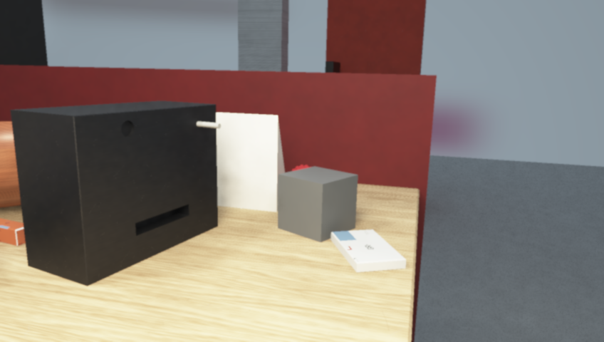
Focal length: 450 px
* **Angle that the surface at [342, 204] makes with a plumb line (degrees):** 0
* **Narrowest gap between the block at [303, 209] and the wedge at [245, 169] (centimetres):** 4
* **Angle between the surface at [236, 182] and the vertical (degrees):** 0
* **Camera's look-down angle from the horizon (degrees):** 12
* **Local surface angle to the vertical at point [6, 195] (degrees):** 54
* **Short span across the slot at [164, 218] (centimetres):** 1
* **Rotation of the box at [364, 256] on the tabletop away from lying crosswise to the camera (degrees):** 77
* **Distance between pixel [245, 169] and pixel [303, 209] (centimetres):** 11
